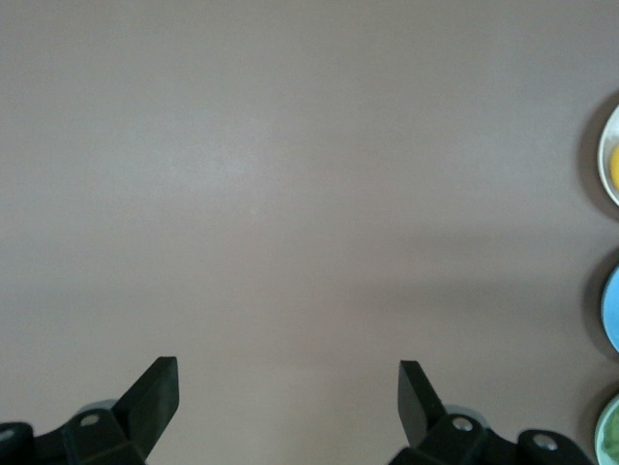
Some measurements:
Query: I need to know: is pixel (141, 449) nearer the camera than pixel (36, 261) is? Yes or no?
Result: yes
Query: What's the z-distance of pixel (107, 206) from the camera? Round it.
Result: It's 54 cm away.
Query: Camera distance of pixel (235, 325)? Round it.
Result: Close to 56 cm.
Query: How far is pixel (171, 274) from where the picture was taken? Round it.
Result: 55 cm or so.
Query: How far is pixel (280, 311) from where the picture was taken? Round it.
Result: Its depth is about 56 cm.
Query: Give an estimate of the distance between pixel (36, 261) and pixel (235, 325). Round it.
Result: It comes to 31 cm.
